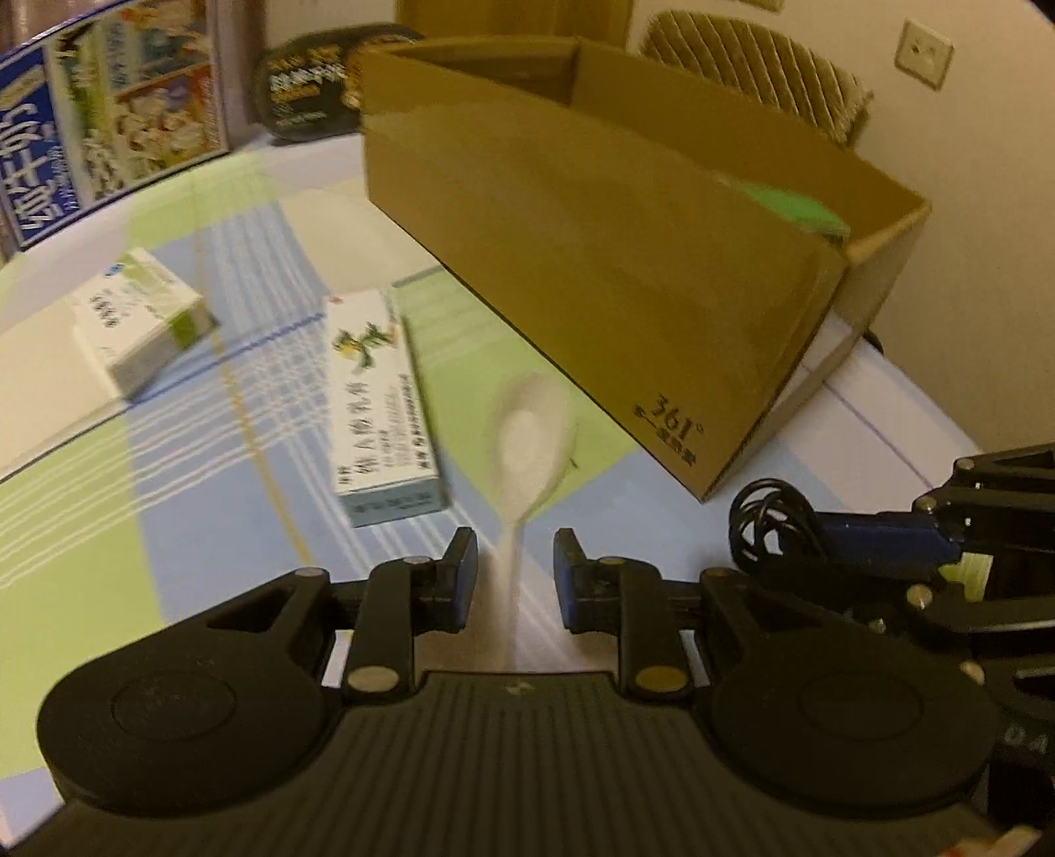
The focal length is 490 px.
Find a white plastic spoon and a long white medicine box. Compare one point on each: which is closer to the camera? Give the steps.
White plastic spoon: at (528, 442), depth ≈ 22.5 cm
Long white medicine box: at (380, 403), depth ≈ 19.7 cm
Comparison: 19.7 < 22.5
Answer: long white medicine box
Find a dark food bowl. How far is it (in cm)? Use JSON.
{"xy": [310, 86], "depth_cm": 40.2}
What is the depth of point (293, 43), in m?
0.36
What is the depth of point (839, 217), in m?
0.26
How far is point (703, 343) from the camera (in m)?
0.17
